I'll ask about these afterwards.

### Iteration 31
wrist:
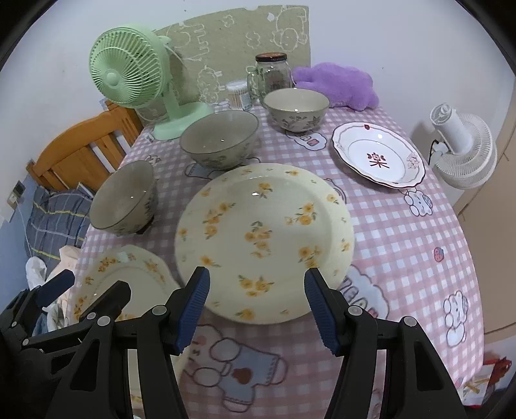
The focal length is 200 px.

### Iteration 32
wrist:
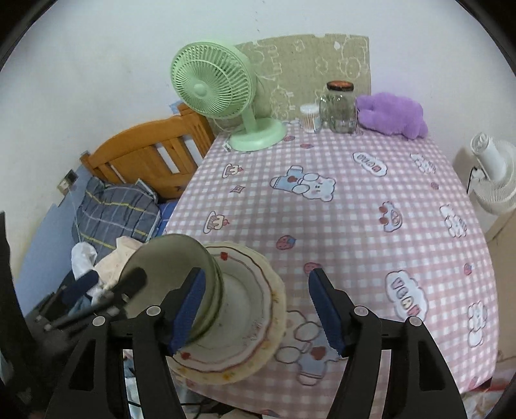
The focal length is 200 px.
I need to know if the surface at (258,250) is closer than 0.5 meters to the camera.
Yes.

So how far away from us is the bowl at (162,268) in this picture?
0.197 meters.

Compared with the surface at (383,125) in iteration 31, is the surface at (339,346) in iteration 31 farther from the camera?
No.

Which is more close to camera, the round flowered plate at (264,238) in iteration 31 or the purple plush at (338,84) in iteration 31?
The round flowered plate.

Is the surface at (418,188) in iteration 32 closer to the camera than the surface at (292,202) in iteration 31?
No.

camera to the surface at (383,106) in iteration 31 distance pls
0.475 meters.

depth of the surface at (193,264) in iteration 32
0.191 meters.

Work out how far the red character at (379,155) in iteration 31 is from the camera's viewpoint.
0.304 meters.

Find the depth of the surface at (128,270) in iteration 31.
0.228 meters.

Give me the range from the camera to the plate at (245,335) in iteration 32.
0.215 meters.

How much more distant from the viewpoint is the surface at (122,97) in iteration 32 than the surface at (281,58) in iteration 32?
0.141 meters.

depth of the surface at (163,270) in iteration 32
0.195 meters.

